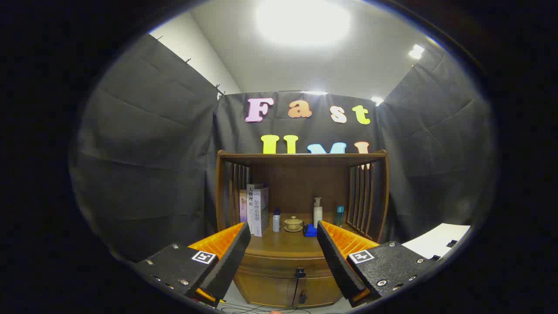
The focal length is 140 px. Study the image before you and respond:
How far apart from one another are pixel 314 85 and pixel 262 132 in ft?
5.424

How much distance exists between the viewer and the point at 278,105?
1181mm

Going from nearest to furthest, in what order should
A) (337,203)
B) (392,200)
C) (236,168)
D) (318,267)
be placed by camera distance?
(318,267) < (236,168) < (337,203) < (392,200)

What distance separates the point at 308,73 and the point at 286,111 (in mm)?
1316

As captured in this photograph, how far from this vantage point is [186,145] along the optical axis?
2.740 feet

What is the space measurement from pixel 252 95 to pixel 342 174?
3.641ft

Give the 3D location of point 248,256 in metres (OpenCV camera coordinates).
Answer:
(-0.112, 0.352, 0.363)

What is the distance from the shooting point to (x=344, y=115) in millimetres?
1212

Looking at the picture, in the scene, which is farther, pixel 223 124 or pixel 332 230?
pixel 223 124

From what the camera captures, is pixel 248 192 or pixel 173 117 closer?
pixel 248 192

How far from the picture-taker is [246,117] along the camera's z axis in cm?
113.9

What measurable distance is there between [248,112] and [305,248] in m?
1.187

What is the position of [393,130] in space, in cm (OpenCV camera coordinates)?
(108.8, -36.8, 105.9)

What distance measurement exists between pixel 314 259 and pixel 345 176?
0.505 meters

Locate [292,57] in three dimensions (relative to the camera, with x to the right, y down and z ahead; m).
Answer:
(0.135, -1.729, 1.492)

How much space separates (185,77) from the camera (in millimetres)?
736

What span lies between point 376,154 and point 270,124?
3.000 feet

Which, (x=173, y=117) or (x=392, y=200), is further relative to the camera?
(x=392, y=200)

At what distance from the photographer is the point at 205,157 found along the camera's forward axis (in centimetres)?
98.2

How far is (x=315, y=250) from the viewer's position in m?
0.406

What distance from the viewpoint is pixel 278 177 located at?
2.382 feet

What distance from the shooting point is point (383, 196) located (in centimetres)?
37.3

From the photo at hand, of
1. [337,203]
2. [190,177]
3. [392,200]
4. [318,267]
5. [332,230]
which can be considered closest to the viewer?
[332,230]
